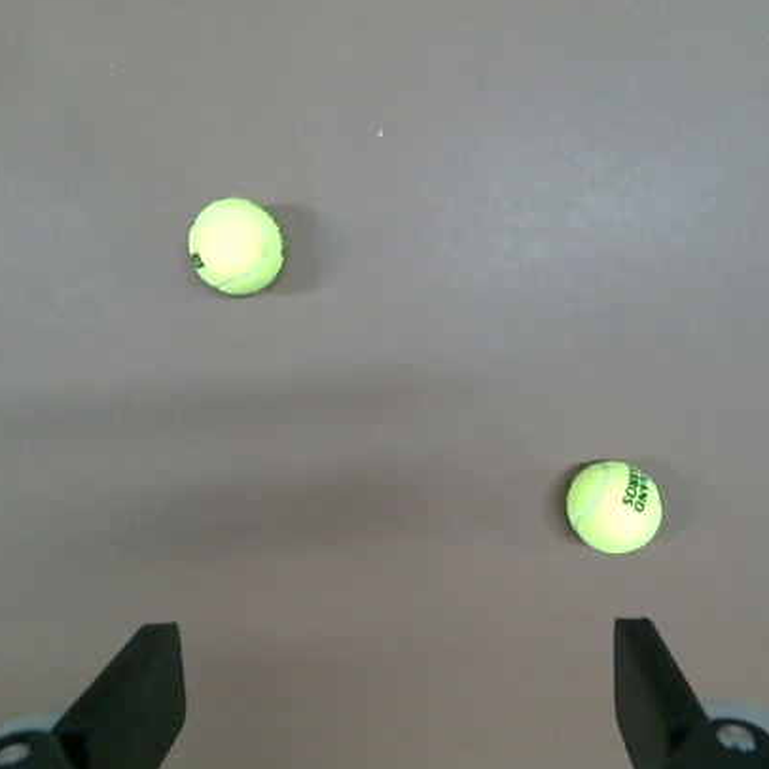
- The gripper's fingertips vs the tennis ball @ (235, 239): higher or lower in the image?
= lower
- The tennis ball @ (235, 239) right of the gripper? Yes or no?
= no
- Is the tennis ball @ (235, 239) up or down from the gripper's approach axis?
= up
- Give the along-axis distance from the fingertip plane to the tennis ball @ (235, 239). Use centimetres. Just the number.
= 36.1
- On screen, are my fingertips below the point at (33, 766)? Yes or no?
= no
